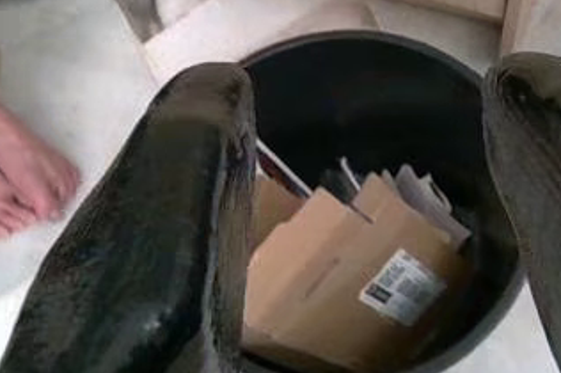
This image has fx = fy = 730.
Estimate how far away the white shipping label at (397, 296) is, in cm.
56.5
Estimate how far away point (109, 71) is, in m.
0.998
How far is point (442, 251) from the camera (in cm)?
57.8
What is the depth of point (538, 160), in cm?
7.9
